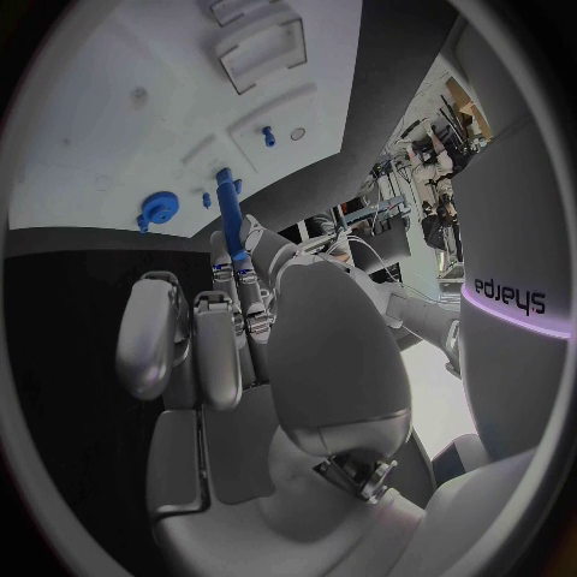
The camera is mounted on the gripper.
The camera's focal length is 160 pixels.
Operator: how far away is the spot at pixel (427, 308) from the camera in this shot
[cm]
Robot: 34.0cm
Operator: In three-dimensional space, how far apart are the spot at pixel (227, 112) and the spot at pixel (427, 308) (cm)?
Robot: 53.9cm
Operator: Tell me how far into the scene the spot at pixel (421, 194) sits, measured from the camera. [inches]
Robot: 78.3in
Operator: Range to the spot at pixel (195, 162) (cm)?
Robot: 16.9cm
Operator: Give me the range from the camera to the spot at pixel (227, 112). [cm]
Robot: 12.9cm
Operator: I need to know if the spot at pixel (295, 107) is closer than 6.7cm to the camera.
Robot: no
